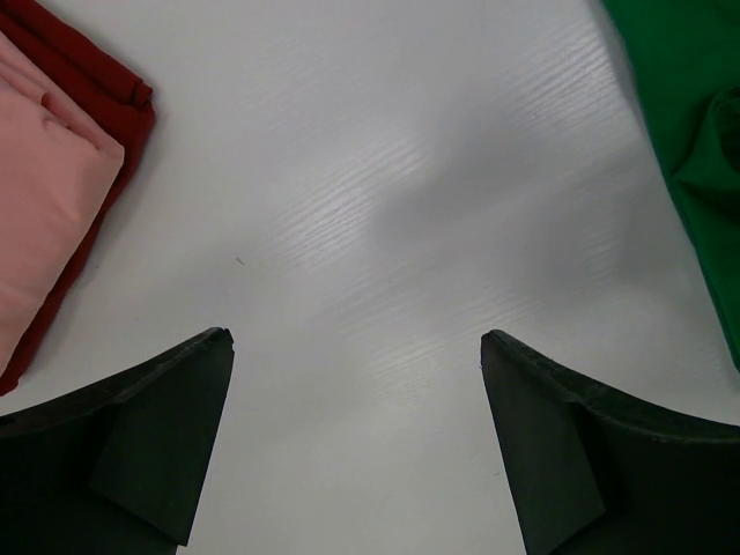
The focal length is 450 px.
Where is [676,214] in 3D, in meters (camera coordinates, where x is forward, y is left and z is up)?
(0.254, -0.172, 0.039)

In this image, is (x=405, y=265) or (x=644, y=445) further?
(x=405, y=265)

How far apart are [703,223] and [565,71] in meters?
0.111

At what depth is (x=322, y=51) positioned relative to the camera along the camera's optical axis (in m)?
0.258

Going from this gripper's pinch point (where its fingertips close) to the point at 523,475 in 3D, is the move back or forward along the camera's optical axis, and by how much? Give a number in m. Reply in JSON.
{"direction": "back", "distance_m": 0.042}

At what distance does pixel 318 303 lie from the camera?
0.299m

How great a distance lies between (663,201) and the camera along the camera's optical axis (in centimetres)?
25.3

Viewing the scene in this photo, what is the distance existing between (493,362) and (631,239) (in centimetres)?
17.9

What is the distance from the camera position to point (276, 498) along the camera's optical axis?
34.7cm

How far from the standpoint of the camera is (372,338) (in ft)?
0.986

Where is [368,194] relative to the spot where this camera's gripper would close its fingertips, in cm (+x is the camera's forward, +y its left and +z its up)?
(12.6, -0.3, 7.1)

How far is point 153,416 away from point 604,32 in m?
0.272

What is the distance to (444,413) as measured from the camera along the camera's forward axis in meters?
0.308

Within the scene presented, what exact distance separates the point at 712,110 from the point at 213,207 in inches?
11.12

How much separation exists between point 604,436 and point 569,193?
218mm

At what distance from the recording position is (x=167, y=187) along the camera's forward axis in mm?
294

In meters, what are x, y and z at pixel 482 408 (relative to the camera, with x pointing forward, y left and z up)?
(0.303, -0.073, -0.084)

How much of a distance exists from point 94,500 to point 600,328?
0.275m

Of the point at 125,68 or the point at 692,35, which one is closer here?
the point at 692,35

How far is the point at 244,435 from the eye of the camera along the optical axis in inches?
13.21

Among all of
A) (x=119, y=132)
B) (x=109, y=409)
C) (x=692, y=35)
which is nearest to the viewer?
(x=109, y=409)

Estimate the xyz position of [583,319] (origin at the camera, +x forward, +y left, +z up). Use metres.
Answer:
(0.277, -0.129, -0.022)

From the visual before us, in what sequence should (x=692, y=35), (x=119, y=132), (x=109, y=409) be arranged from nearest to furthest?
(x=109, y=409) < (x=692, y=35) < (x=119, y=132)

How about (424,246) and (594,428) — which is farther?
(424,246)

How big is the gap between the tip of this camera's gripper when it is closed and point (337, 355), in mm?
162

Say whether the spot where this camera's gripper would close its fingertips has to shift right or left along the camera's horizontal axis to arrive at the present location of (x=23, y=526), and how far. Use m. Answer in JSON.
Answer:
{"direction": "left", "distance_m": 0.044}

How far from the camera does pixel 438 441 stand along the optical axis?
0.314m
